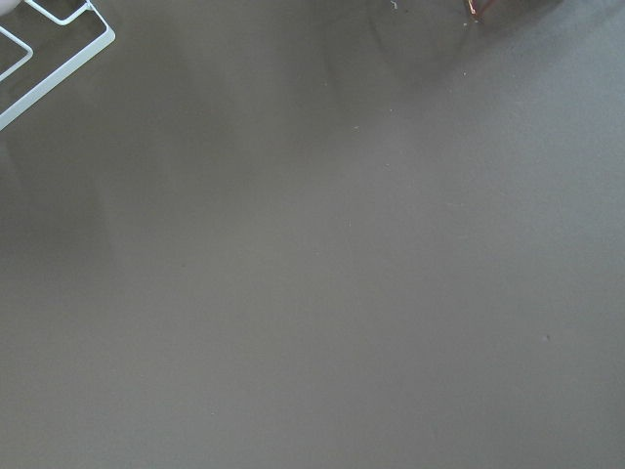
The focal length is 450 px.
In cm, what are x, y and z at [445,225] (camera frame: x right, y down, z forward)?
(10.9, -1.0, 37.3)

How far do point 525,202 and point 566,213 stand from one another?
36 millimetres

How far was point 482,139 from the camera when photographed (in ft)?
1.23

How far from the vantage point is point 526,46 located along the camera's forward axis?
1.228 feet

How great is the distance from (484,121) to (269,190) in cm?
18.6

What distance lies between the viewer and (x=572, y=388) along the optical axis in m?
0.38

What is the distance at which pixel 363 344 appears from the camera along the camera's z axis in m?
0.37

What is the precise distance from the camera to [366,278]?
0.37m

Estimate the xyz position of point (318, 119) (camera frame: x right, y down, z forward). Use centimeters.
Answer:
(0.5, -9.5, 36.6)

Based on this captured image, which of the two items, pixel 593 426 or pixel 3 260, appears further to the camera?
pixel 593 426

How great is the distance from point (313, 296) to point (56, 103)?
254 millimetres

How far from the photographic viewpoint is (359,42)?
36.7 cm

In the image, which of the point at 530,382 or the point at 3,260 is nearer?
the point at 3,260

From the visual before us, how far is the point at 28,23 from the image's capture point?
1.150ft

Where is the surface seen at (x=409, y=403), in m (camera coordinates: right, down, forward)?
(0.079, 0.136, 0.373)

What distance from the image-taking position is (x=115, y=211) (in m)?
0.36

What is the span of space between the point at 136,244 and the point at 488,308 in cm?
29.1

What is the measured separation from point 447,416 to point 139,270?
0.28 m

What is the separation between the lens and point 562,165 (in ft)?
1.24

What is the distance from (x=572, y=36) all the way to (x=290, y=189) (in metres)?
0.27
